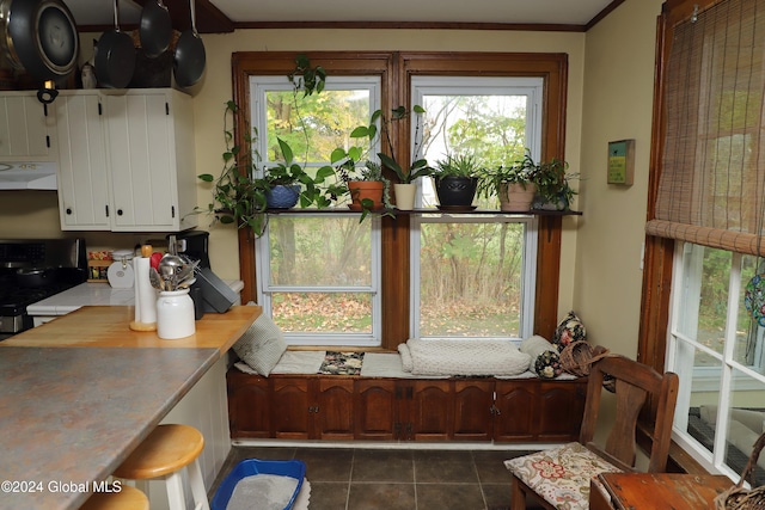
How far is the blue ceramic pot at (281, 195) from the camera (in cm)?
335.0
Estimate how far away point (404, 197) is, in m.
3.34
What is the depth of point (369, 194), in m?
3.29
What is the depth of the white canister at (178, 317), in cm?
192.6
